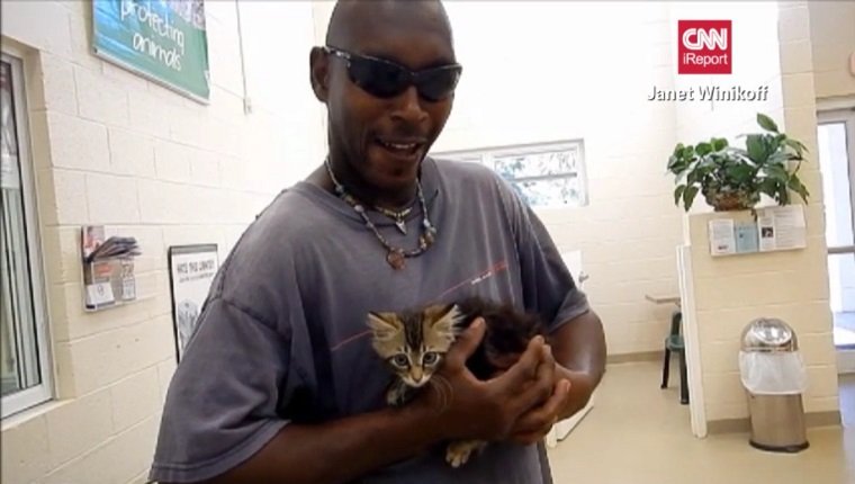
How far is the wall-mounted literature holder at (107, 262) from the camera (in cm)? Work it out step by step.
Edges: (101, 225), (101, 308)
True span ≈ 32.0 cm
Span in pixels = 308 - 225 = 83 px
Focal length ≈ 670 px
Depth = focal length · true span / span in pixels = 670 · 32.0 / 83 = 258.3 cm
